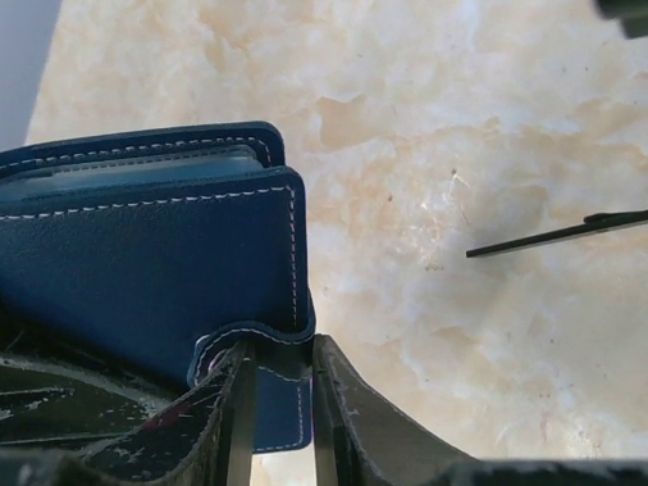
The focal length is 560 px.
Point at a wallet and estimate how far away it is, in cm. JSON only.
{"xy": [138, 227], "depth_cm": 12.0}
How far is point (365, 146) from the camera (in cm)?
28.0
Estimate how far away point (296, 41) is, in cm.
30.9
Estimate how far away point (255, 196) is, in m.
0.12
